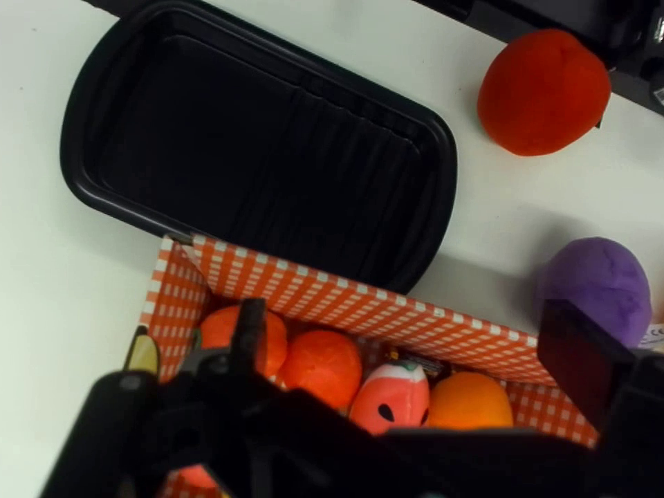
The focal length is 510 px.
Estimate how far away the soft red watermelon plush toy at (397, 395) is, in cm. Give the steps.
Physical size ≈ 4.8 cm
Endpoints: (351, 404), (430, 389)
Size in the image = sqrt((430 - 351)^2 + (404 - 389)^2) = 80 px
Depth = focal length * physical size / size in the image = 510 * 4.8 / 80 = 30.6 cm
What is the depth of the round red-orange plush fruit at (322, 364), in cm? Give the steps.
Physical size ≈ 4.9 cm
Endpoints: (287, 349), (361, 381)
Size in the image = sqrt((361 - 287)^2 + (381 - 349)^2) = 81 px
Depth = focal length * physical size / size in the image = 510 * 4.9 / 81 = 30.9 cm
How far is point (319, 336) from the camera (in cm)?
31.6
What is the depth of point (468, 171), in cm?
37.6
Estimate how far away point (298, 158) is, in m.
0.35
